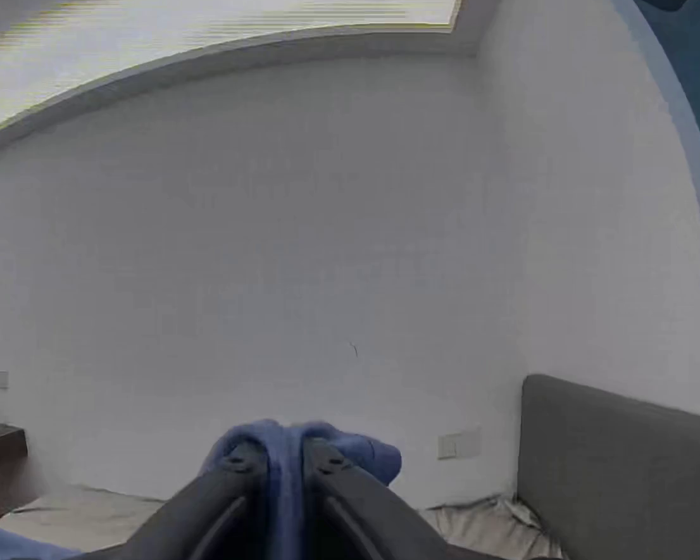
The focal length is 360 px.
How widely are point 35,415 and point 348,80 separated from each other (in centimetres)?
212.9

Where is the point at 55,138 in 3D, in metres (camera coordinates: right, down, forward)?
(-1.470, -0.766, 1.328)

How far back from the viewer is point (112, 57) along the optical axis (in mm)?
1197

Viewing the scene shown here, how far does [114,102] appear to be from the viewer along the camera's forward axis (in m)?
1.355

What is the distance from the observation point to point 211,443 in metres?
1.209

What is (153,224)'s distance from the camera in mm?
1297

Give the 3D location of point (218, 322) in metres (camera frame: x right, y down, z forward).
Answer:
(-0.484, 0.157, 1.264)

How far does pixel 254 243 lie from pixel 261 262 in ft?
0.256

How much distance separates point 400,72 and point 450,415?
4.599 feet

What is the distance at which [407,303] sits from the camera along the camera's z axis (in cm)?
129.8

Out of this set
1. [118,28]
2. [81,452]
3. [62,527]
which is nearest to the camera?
[62,527]

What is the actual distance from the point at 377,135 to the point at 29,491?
7.991 ft

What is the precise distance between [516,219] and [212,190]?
3.958 feet

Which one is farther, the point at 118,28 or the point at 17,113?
the point at 17,113

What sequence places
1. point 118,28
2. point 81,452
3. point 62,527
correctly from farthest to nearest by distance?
1. point 81,452
2. point 118,28
3. point 62,527

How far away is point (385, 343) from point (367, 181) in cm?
60.4

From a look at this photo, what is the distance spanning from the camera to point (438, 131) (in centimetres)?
137.8

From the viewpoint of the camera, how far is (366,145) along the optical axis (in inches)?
53.56

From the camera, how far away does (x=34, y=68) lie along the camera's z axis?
1068 millimetres

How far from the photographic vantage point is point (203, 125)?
53.19 inches

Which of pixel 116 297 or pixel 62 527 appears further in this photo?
pixel 116 297

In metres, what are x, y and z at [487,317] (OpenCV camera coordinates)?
(0.521, 0.134, 1.301)

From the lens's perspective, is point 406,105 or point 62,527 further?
point 406,105
